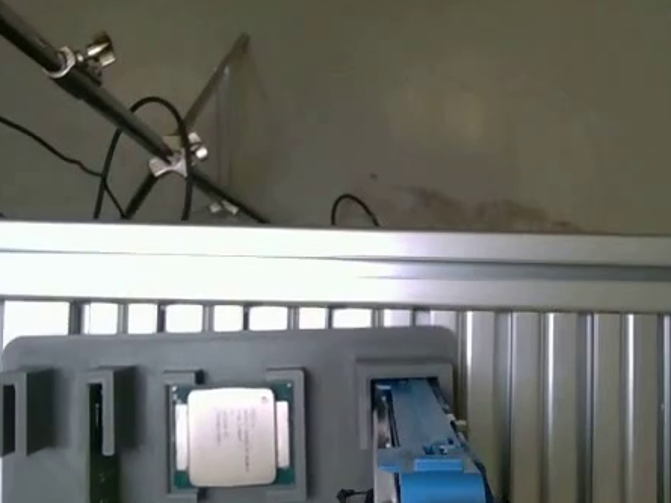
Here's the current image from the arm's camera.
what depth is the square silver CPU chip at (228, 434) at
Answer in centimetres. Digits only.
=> 25.6
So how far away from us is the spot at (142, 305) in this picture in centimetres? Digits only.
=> 28.5
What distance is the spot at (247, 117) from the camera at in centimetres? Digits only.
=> 117.0
